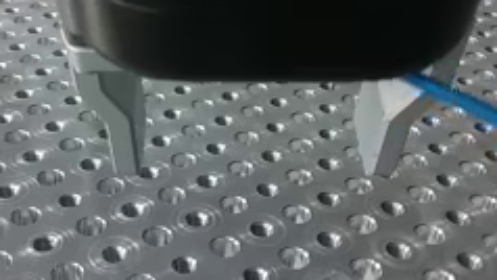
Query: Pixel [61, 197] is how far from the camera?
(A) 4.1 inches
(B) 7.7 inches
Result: (B)
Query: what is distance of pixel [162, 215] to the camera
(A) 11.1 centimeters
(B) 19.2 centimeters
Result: (B)
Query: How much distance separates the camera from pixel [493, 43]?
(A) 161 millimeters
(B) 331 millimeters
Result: (B)
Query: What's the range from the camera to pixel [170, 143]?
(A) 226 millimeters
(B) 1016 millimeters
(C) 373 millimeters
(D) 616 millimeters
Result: (A)
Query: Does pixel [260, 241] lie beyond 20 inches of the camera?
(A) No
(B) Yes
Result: (A)
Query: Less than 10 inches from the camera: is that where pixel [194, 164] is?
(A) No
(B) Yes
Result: (B)
